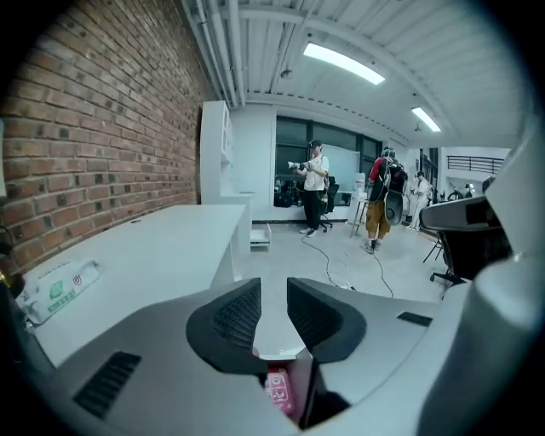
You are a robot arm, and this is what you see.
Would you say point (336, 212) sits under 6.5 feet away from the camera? no
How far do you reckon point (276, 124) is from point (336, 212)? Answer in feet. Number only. 10.0
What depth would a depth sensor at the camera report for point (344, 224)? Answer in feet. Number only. 11.2
